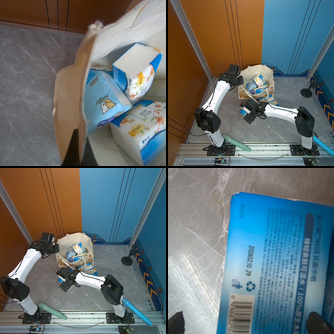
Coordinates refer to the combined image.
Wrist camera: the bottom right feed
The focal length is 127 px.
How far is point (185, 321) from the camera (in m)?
0.170
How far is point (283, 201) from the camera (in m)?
0.098
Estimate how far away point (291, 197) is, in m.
0.170
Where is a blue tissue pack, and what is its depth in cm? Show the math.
Pixel: (275, 274)
Edge pixels: (223, 276), (324, 287)
Span in pixels = √((324 - 223)² + (287 - 276)²) = 102 px
Real span ≈ 7.9 cm
Depth = focal length · real span / span in pixels = 127 · 7.9 / 102 = 9.8 cm
